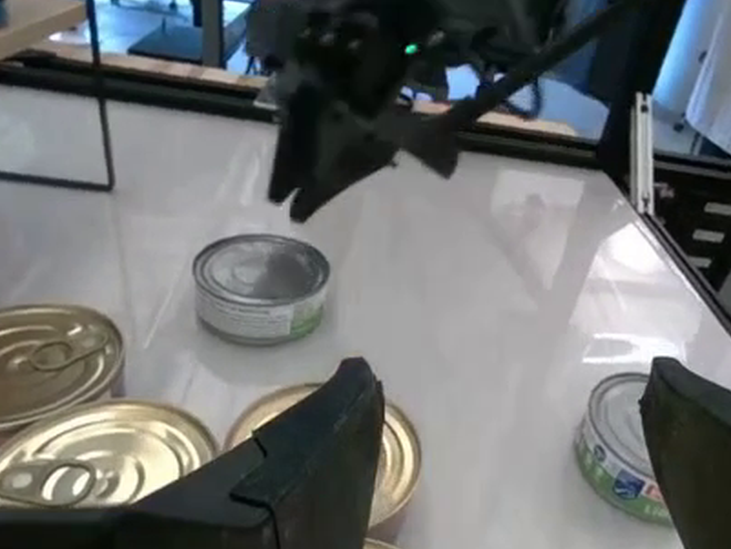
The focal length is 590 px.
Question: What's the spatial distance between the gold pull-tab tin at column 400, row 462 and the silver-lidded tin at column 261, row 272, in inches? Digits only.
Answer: 7.0

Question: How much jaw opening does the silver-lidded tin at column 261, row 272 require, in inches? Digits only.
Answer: 3.1

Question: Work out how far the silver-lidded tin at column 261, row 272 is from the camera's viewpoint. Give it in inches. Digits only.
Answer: 15.0

